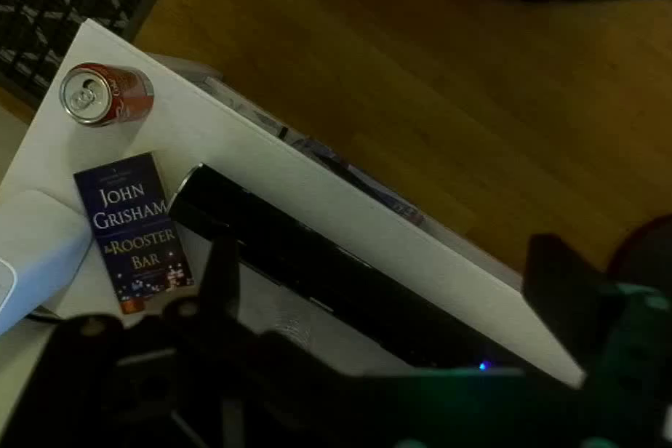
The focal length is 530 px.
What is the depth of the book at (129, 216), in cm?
66.5
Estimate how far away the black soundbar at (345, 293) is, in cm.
61.8
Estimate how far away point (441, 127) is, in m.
1.191
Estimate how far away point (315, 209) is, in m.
0.650
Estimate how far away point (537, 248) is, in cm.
15.7
